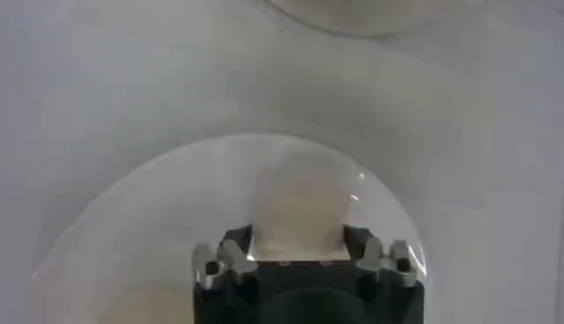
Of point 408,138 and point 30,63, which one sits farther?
point 408,138

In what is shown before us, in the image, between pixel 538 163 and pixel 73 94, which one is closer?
pixel 73 94

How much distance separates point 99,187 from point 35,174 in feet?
0.12

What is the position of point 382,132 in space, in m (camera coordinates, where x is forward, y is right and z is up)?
(0.262, 0.089, 0.031)

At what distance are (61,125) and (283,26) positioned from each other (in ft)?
0.59

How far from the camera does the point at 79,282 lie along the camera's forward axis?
180mm

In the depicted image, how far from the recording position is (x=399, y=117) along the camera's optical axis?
26.8 cm

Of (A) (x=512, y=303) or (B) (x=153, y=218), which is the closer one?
(B) (x=153, y=218)

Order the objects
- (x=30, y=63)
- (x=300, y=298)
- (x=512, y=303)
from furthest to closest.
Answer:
1. (x=512, y=303)
2. (x=30, y=63)
3. (x=300, y=298)

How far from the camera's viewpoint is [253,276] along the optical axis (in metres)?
0.12

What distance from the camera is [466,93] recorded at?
0.29 metres

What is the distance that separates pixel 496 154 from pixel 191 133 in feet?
1.01

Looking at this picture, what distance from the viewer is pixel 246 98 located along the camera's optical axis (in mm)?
226

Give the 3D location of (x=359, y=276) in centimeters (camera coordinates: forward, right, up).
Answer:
(12.4, 3.3, -4.8)

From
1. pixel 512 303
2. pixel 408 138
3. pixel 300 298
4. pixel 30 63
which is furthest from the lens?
pixel 512 303

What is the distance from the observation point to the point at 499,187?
30.1 centimetres

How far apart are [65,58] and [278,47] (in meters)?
0.15

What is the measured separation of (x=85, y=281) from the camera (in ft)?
0.60

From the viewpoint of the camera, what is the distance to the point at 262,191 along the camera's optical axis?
0.21m

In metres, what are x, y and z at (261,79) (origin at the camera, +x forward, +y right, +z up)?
(0.230, -0.018, 0.069)

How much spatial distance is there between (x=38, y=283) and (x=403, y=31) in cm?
34.4

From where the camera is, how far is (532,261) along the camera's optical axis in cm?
31.2

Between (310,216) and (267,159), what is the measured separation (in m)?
0.06
